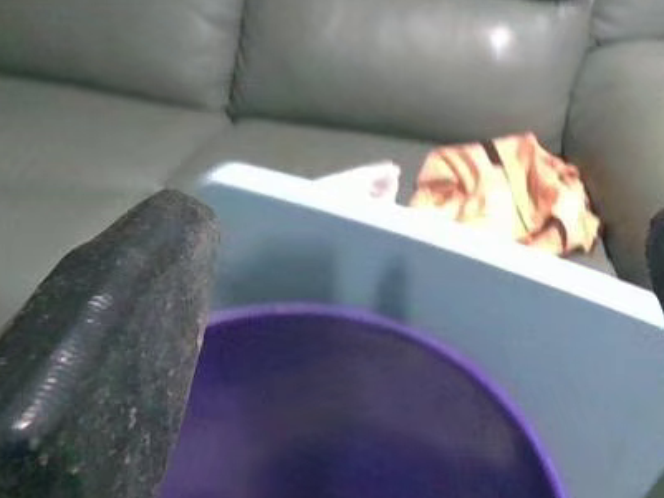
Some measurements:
Q: Which one is farther, camera-wise: point [409, 58] or point [174, 196]? Return JSON.
A: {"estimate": "point [409, 58]"}
Q: Which one is farther, camera-wise: point [191, 214] or point [441, 267]? Return JSON.
A: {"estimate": "point [441, 267]"}
Q: Which one is farther, camera-wise: point [125, 280] or point [376, 267]? Return JSON.
A: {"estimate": "point [376, 267]"}
